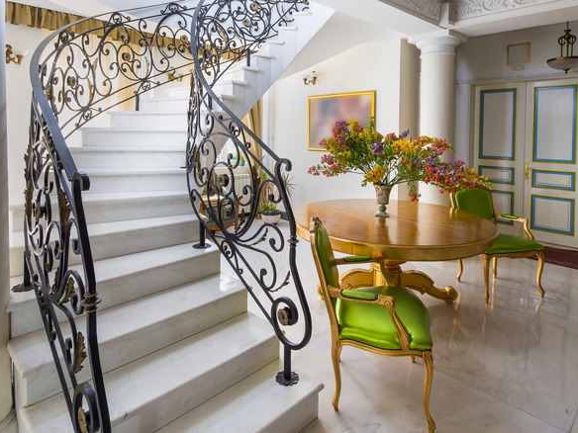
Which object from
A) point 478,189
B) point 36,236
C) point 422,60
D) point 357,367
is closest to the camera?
point 36,236

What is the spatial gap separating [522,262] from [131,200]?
4.32 m

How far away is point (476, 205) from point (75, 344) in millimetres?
3671

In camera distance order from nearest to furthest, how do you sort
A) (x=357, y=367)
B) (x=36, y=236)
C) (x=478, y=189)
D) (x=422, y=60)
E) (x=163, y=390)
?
(x=163, y=390), (x=36, y=236), (x=357, y=367), (x=478, y=189), (x=422, y=60)

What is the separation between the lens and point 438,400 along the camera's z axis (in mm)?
2262

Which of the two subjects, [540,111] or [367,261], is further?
[540,111]

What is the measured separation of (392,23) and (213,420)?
4.07m

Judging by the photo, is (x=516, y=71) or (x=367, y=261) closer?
(x=367, y=261)

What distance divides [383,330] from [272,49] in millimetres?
3473

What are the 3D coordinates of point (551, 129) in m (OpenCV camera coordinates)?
(3.25, -1.07, 5.25)

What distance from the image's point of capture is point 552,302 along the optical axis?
11.9 feet

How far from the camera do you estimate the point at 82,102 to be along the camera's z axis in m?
6.22

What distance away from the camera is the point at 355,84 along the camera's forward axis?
19.6ft

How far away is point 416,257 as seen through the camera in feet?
8.09

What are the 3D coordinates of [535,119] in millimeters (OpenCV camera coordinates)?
(3113, -1229, 5352)

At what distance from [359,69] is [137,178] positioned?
4.06 m

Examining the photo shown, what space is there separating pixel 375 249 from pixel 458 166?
0.86m

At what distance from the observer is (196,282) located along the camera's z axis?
2420mm

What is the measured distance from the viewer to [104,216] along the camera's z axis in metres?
2.53

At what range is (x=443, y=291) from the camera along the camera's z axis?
3.56 metres

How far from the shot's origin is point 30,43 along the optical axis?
5.48 m

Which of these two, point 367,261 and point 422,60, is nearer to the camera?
point 367,261

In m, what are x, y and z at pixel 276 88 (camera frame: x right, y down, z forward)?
(-0.20, -2.14, 7.21)
